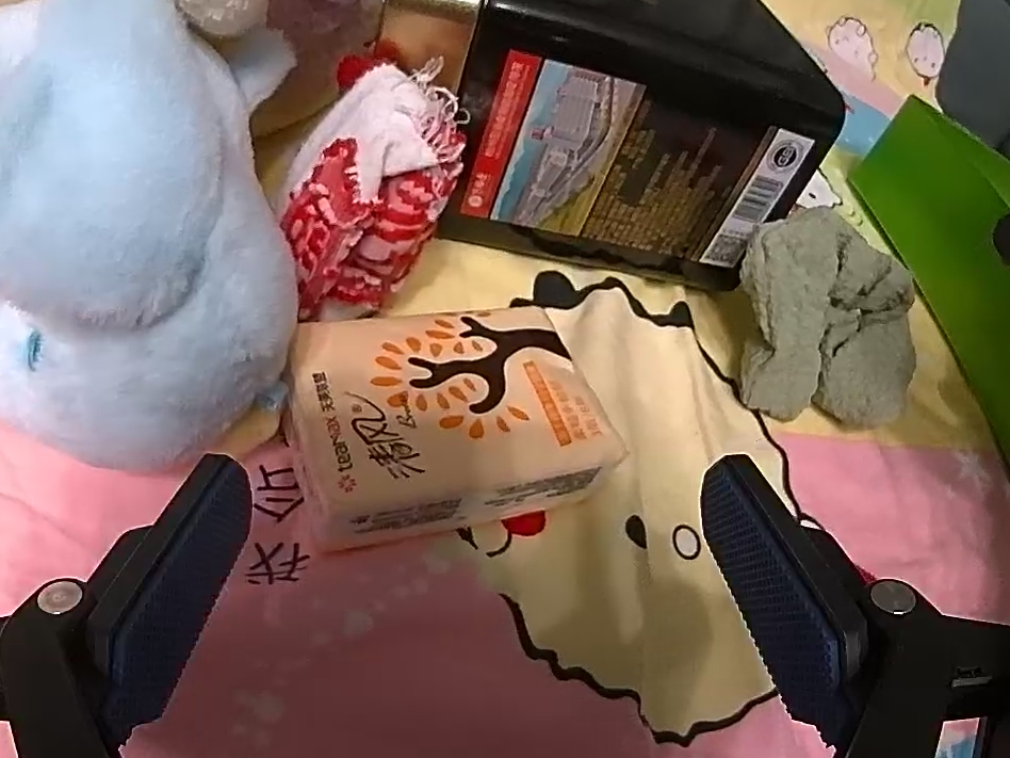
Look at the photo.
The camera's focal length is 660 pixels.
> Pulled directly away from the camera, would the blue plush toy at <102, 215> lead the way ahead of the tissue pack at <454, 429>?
no
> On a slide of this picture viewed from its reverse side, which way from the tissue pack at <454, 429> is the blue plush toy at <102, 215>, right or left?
right
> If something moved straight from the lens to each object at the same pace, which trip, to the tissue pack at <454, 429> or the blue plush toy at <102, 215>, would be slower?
the tissue pack
